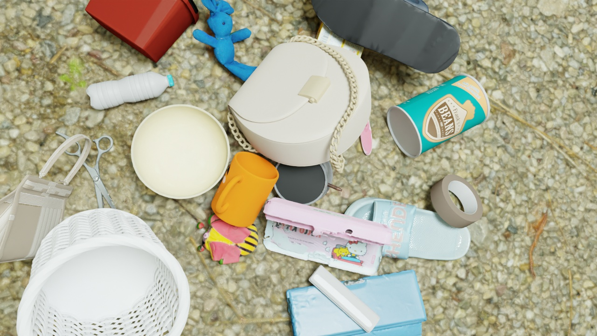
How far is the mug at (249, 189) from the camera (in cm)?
67.7
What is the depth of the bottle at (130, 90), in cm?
71.8
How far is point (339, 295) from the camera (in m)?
0.702
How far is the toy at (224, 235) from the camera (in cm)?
71.8
